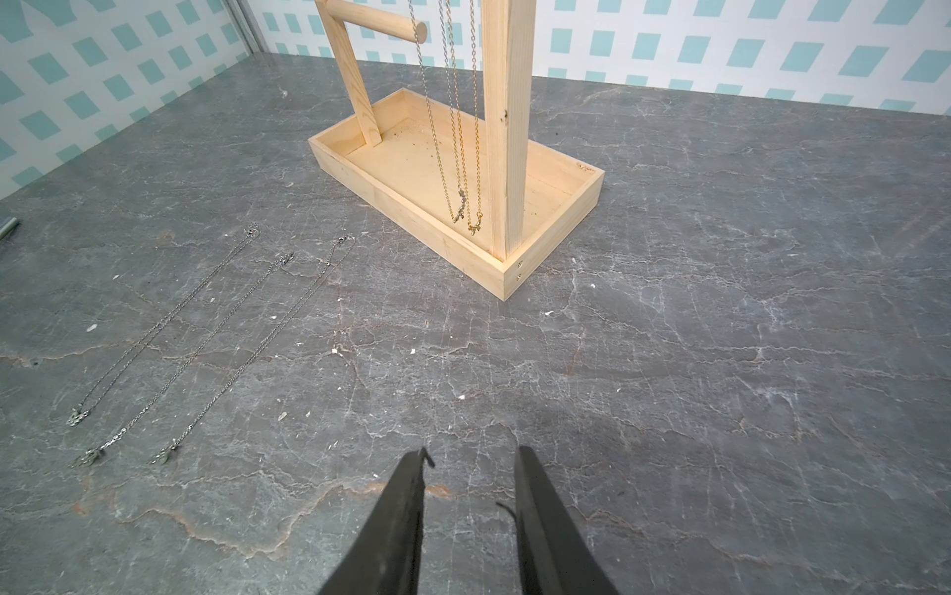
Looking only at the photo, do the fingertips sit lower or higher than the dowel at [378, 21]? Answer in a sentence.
The fingertips are lower in the photo.

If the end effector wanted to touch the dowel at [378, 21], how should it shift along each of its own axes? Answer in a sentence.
It's 8.4 cm left, 15.4 cm up and 30.2 cm forward in the gripper's frame.

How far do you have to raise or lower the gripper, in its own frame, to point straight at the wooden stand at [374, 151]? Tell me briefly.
It's 4.2 cm up in the gripper's frame.

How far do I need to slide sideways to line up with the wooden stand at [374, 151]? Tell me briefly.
Just about 12.7 cm left.

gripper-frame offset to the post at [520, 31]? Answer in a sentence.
It's 2.4 cm right, 12.0 cm up and 13.8 cm forward in the gripper's frame.

